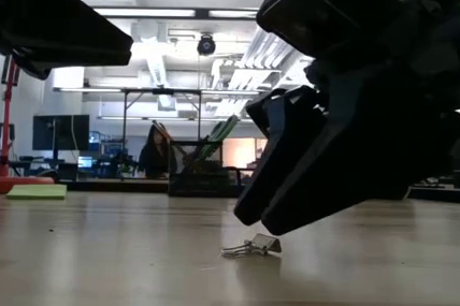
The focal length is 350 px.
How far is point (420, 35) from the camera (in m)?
0.134
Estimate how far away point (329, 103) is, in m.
0.212
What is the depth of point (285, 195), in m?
0.161
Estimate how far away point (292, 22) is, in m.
0.195
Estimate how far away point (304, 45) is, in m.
0.211
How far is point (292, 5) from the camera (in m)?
0.183
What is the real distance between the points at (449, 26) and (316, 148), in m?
0.068
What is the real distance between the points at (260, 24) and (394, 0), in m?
0.068
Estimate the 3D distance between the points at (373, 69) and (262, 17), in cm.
7.5
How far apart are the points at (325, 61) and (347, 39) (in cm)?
2.8
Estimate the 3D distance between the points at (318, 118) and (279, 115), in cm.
2.5
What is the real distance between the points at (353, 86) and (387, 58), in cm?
3.3
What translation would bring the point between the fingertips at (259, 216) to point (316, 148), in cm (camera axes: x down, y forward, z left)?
-3.5, -1.3, -2.4
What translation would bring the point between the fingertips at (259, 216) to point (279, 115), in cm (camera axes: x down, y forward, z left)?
-5.4, 3.6, -2.0
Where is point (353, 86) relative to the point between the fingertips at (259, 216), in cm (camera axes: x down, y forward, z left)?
-6.3, -2.2, -3.7
